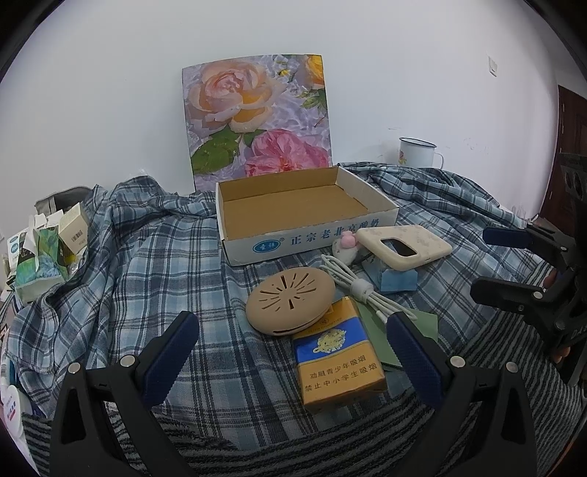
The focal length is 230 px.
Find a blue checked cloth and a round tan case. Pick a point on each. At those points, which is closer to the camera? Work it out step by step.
Blue checked cloth: pixel (154, 271), depth ~ 24.6 cm
Round tan case: pixel (290, 301), depth ~ 17.9 cm
Compare the depths: 17.9 < 24.6
Answer: round tan case
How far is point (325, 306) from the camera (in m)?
0.169
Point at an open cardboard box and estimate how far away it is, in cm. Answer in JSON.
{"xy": [305, 227], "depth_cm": 24.9}
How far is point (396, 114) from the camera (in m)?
0.517
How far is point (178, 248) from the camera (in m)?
0.281
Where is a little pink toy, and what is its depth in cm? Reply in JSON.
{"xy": [346, 246], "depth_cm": 24.0}
